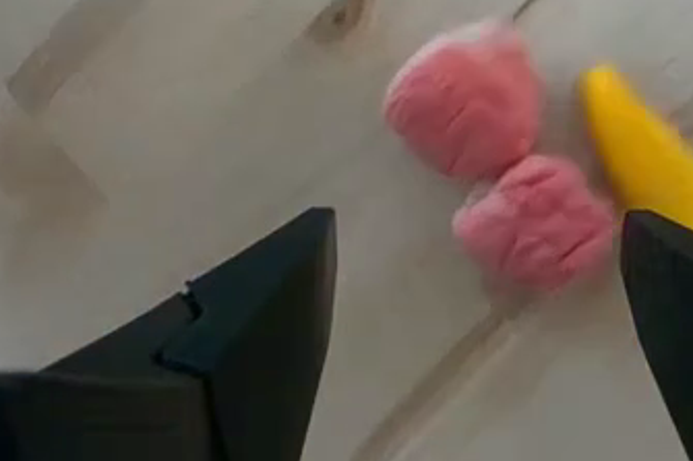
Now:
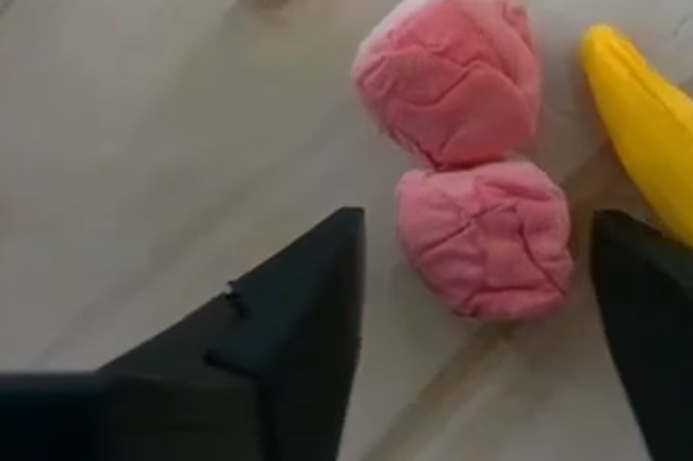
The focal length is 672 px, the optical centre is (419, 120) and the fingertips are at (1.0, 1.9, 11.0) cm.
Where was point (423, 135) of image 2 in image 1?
[435, 156]
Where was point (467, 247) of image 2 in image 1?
[489, 235]
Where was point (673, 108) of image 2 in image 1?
[654, 136]
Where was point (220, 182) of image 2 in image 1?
[279, 183]
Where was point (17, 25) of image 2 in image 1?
[120, 47]
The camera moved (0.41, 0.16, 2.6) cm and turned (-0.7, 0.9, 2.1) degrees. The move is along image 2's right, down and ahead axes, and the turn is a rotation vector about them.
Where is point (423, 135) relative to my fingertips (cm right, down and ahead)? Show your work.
Match in image 1: (435, 156)
Lens distortion: too large to triangulate
Estimated depth ≈ 9.8 cm
Right of the camera = (x − centre x) × depth / focal length = (423 − 419) × 9.8 / 672 = 0.1 cm
Down from the camera = (y − centre y) × depth / focal length = (135 − 120) × 9.8 / 672 = 0.2 cm
Offset = (right, down, depth) − fingertips = (0.1, 0.2, 9.8) − (1.0, 1.9, 11.0) = (-0.9, -1.7, -1.2) cm
Would the fingertips close on that exact spot? no
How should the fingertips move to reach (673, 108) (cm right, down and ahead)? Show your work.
Match in image 1: (654, 136)
Lens distortion: small
Corrected for the turn = (654, 136) rotated by (0.7, -0.9, -2.1) degrees = (642, 119)
Disparity in x = 642 − 673 = -31 px
Pixels from centre = 642 − 419 = 223 px
Depth = (focal length × move right − pixels from centre × move ahead) / disparity = (672 × 0.41 − 223 × 2.6) / (-31) = (275.52 − 579.8) / (-31) = -304.28 / (-31) = 9.8 cm
Right of the camera = (x − centre x) × depth / focal length = (673 − 419) × 9.8 / 672 = 3.7 cm
Down from the camera = (y − centre y) × depth / focal length = (108 − 120) × 9.8 / 672 = -0.2 cm
Offset = (right, down, depth) − fingertips = (3.7, -0.2, 9.8) − (1.0, 1.9, 11.0) = (2.7, -2.1, -1.2) cm
Would the fingertips close on that exact spot? no
